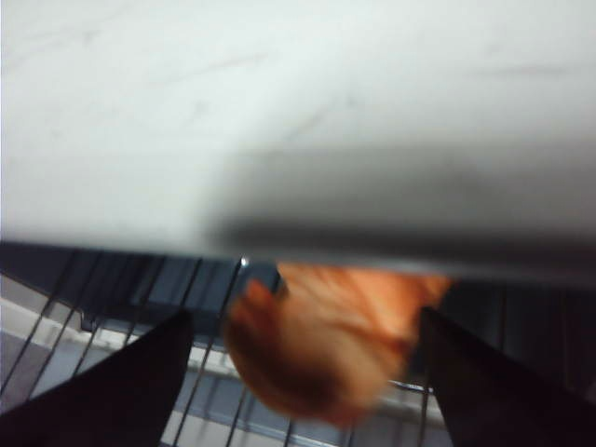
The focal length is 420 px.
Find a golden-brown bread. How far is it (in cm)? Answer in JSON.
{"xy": [318, 346], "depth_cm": 13.2}
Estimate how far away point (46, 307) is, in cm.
24.9
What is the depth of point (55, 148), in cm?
6.9
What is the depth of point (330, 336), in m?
0.131
